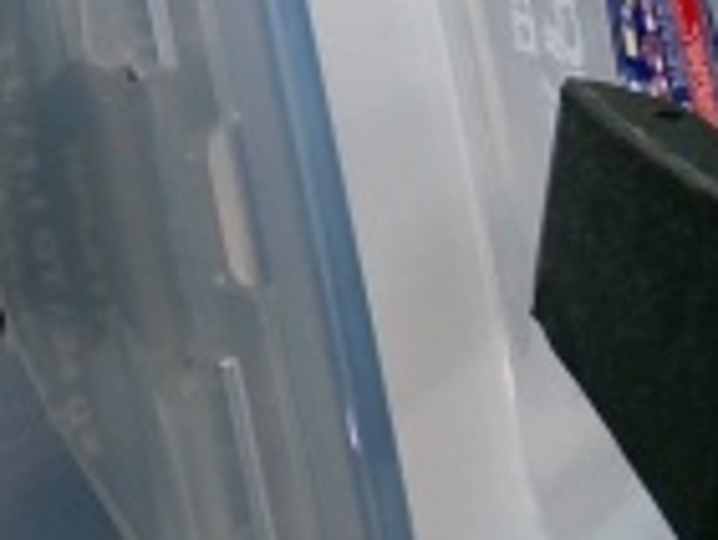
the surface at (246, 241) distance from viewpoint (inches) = 3.7
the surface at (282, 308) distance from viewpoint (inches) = 3.8
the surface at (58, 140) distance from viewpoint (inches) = 4.0
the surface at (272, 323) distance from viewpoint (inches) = 3.8
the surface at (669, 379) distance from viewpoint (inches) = 3.5
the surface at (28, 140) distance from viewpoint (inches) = 4.1
